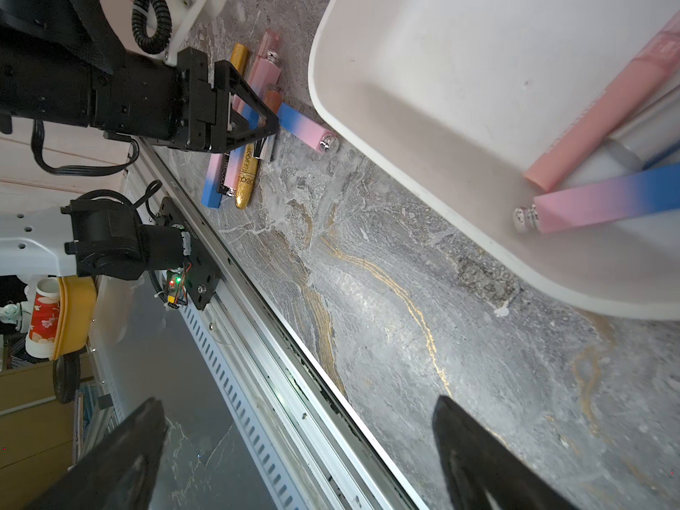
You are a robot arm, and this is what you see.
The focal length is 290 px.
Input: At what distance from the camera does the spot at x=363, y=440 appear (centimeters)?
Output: Roughly 26.0 centimetres
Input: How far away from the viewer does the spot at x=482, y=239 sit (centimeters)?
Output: Roughly 15.0 centimetres
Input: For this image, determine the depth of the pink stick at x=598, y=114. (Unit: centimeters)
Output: Roughly 16.7 centimetres
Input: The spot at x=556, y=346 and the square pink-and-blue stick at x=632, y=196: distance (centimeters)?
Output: Roughly 8.4 centimetres
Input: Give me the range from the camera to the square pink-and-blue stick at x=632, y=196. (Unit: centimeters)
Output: Roughly 15.9 centimetres
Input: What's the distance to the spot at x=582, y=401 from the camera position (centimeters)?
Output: Roughly 18.5 centimetres
